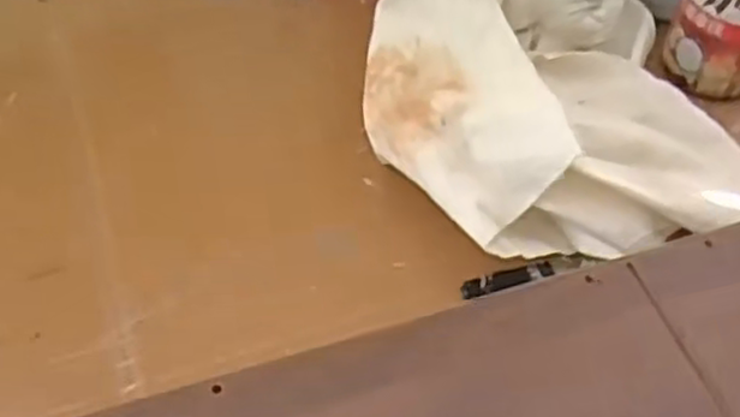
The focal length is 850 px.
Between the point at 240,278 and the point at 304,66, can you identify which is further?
the point at 304,66

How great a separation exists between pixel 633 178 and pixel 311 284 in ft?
0.63

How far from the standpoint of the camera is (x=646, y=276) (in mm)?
396

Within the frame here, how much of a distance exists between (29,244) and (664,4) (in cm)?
45.5

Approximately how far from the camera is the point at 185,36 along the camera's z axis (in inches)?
25.23

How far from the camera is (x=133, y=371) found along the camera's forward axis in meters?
0.46

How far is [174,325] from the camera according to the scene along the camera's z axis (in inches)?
18.70

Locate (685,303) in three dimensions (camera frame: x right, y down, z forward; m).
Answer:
(0.142, 0.043, 0.386)

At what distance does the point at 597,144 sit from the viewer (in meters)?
0.51

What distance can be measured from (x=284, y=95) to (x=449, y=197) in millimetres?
178

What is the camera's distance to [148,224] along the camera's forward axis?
1.708ft

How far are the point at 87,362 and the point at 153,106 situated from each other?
19.7 centimetres

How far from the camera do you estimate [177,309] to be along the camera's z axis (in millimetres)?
481

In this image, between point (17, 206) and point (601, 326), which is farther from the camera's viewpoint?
point (17, 206)

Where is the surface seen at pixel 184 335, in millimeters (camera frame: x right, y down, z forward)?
(-102, 70, 471)

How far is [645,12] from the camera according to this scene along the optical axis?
0.60 metres

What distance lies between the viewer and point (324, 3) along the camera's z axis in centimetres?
66.7

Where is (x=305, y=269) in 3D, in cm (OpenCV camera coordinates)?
(-3.7, 3.6, 49.6)

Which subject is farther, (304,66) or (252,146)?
(304,66)

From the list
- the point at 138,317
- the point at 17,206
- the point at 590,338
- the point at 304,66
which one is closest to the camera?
the point at 590,338

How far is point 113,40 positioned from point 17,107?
0.09 meters

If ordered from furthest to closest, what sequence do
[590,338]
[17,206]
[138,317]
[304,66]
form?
[304,66], [17,206], [138,317], [590,338]
